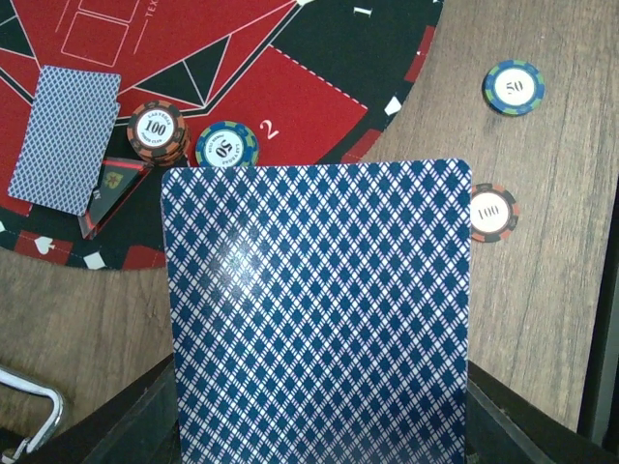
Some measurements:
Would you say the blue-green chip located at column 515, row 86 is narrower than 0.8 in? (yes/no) No.
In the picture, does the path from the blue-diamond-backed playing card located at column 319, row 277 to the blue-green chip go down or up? Up.
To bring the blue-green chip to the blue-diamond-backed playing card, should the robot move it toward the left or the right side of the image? Left.
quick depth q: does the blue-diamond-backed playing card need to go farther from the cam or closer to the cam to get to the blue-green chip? Farther.
